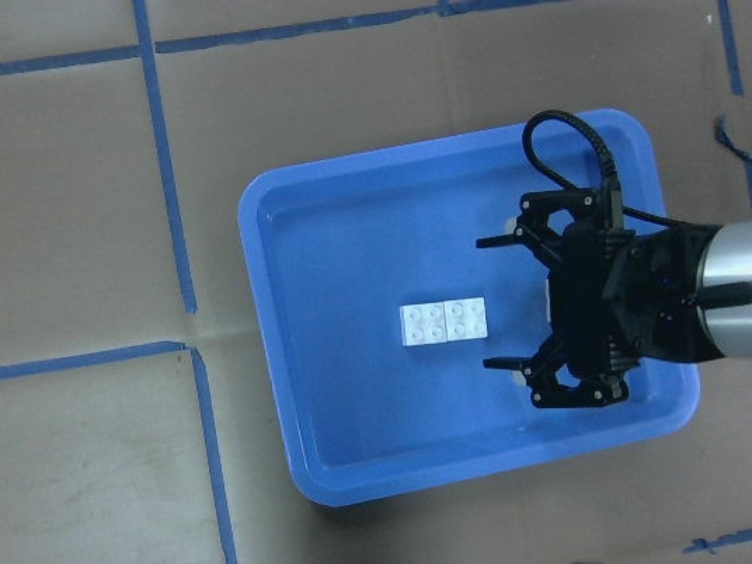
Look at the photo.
Q: How wide do my fingers need to spread to hold the white block at (x=421, y=319), in millimeters? A rough figure will do. Leave out the unit.
A: 33
